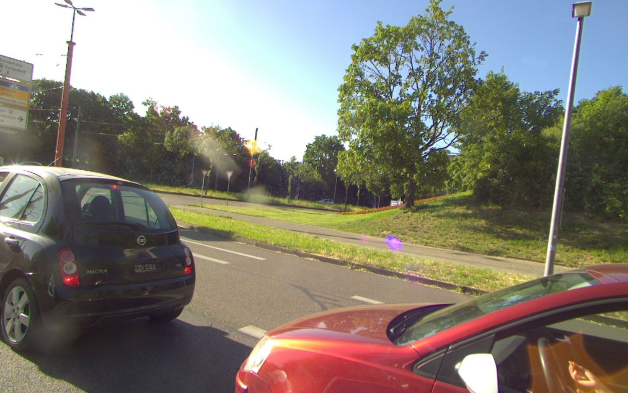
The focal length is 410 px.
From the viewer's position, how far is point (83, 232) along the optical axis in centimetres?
344

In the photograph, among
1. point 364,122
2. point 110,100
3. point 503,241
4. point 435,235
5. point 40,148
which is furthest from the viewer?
point 110,100

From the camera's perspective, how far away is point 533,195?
65.5ft

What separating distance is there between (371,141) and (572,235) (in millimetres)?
9436

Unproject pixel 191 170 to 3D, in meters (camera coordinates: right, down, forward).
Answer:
(-22.74, -4.71, 76.03)

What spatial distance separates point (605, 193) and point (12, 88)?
27802 mm

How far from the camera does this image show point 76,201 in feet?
12.0

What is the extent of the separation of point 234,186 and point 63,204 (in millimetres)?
75871

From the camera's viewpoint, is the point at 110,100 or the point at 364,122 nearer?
the point at 364,122

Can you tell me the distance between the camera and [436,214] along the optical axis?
22.2 metres

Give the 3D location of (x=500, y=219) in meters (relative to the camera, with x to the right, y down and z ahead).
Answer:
(8.77, 1.07, 19.64)

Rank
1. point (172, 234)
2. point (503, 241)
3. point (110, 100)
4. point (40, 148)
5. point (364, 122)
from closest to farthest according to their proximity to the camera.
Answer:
point (172, 234), point (503, 241), point (364, 122), point (40, 148), point (110, 100)

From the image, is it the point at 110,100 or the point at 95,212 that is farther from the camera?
the point at 110,100

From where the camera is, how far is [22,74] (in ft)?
66.9

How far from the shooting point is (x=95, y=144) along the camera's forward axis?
217ft

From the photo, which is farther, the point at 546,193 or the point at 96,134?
the point at 96,134

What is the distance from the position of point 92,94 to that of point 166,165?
15.8m

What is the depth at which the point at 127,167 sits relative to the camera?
2737 inches

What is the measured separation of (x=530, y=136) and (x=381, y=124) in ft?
22.9

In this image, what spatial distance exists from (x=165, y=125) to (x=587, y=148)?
67673 mm

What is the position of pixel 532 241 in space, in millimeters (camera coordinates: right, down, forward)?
(8794, 1748, 16807)

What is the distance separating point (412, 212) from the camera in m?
24.1

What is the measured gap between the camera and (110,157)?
227 ft
